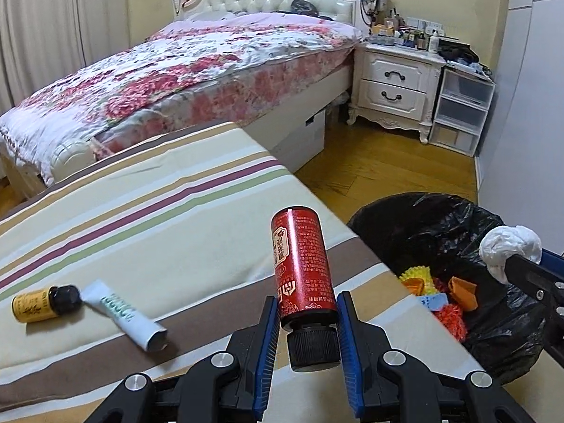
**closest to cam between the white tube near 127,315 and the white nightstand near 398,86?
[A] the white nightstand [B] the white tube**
B

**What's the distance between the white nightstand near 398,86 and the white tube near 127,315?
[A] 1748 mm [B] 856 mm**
A

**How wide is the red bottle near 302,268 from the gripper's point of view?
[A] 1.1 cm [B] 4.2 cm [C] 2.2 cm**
C

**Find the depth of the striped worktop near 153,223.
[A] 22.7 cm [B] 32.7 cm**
A

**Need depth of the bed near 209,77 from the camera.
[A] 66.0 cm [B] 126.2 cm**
A

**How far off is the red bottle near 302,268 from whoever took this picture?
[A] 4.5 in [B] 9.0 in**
A

